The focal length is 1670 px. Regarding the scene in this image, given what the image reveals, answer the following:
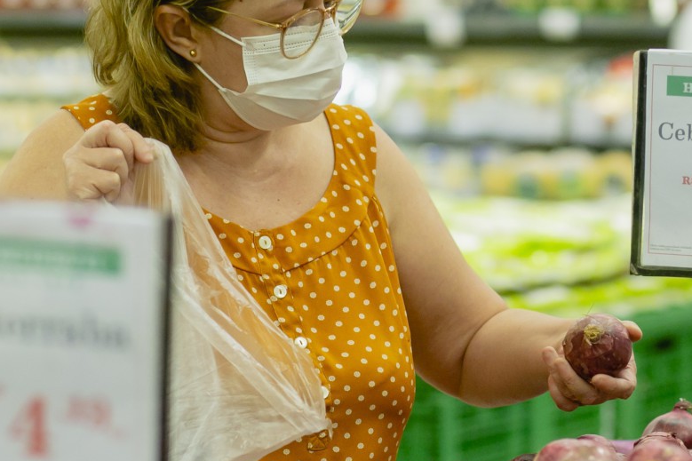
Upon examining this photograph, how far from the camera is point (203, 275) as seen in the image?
2.05 metres

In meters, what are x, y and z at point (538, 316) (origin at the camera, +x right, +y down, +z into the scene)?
(0.26, 0.12, 2.25)

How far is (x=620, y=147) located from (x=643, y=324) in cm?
188

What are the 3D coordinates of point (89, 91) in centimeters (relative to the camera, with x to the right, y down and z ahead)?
(-92, -50, 610)

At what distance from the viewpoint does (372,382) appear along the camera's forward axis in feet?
6.94

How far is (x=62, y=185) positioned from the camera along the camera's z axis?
2067 millimetres

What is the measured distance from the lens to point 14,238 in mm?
1153

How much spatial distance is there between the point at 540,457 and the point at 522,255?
2.44 meters

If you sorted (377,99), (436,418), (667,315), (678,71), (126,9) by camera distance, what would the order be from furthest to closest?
(377,99) → (667,315) → (436,418) → (126,9) → (678,71)

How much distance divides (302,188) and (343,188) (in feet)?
0.19

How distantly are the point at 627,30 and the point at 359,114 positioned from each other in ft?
11.0

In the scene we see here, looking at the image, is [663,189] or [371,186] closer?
[663,189]

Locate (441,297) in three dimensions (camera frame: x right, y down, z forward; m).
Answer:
(0.13, 0.09, 2.32)

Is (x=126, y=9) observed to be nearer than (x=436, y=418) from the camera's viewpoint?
Yes

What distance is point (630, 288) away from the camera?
4218 mm

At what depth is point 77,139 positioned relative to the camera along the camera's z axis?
2.08 m

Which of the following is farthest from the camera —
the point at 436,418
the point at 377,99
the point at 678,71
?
the point at 377,99

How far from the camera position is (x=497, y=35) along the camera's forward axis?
5897 mm

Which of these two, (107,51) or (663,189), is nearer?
(663,189)

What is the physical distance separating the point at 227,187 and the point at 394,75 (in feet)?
12.4

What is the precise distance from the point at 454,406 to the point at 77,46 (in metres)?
3.72

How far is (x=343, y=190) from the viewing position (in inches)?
87.0

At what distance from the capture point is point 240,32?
2.09m
